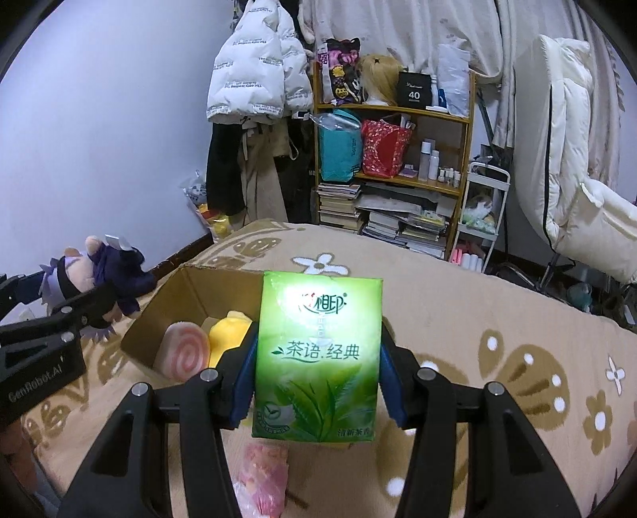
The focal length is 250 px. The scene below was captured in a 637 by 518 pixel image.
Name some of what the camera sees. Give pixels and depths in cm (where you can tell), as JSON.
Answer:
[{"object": "pink swirl plush", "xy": [183, 354], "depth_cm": 22.5}, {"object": "white chair", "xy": [577, 179]}, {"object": "box", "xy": [186, 290], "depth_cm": 29.4}, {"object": "yellow plush", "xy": [229, 334], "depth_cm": 27.2}, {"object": "pink wrapped packet", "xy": [262, 474]}, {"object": "beige patterned carpet", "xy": [497, 318], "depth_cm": 33.4}]

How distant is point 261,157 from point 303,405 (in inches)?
44.91

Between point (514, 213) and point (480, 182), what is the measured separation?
43.0cm

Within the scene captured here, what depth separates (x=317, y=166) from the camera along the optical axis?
3.583ft

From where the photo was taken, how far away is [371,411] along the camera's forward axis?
8.4cm

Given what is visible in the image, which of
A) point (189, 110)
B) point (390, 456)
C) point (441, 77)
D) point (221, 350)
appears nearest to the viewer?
point (390, 456)

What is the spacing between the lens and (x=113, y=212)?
79.1 cm

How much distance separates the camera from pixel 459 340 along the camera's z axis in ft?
1.017

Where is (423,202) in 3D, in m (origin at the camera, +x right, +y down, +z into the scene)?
(0.493, -0.292, 1.056)

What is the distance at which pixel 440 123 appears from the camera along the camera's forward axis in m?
0.939

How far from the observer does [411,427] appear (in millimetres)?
60

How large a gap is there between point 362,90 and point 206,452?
121.8cm

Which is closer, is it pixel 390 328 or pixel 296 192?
pixel 390 328

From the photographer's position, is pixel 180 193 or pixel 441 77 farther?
pixel 180 193

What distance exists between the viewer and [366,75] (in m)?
0.831

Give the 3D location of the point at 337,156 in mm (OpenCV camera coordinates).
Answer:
(82, -464, 988)

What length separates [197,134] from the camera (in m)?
1.024

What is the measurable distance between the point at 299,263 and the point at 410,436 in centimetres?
35.2
